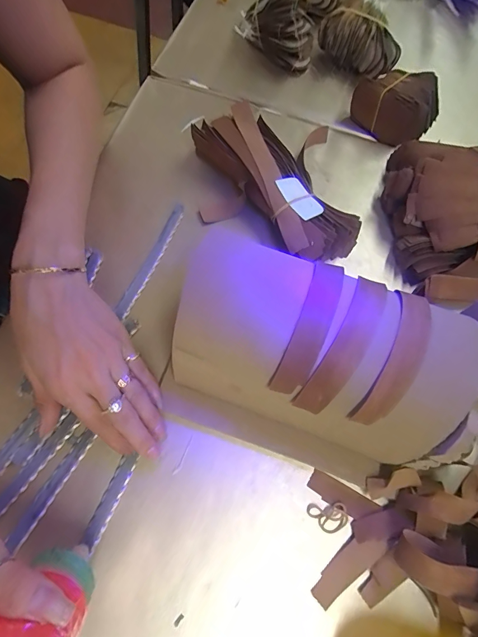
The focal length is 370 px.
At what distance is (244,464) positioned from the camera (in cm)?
29.0

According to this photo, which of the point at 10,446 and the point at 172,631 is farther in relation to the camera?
the point at 10,446

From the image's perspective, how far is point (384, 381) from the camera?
221 millimetres

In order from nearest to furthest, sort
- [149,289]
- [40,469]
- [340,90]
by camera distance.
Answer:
[40,469] → [149,289] → [340,90]

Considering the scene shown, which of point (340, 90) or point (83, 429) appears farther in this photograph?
point (340, 90)

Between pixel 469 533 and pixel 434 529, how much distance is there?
1.24 inches

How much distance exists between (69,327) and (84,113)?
0.198 m

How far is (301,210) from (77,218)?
0.191 meters

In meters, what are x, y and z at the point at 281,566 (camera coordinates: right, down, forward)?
(0.032, 0.186, 0.274)

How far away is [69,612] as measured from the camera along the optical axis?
0.609ft

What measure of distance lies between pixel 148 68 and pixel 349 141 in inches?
34.99

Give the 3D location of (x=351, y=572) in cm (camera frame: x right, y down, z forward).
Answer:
(8.5, 19.0, 27.4)

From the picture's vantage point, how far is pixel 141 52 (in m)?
1.008

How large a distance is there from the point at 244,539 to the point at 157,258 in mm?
251

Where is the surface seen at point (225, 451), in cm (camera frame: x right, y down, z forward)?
(-1.1, 10.6, 29.1)

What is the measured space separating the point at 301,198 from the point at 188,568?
31.9cm

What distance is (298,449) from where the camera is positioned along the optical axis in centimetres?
29.4

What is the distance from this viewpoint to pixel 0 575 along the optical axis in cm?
18.6

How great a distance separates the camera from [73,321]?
0.832 ft

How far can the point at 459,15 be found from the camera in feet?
1.572

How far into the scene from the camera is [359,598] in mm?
271

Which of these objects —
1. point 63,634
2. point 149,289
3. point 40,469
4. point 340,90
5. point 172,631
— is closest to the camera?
point 63,634

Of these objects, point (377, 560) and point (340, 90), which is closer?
point (377, 560)
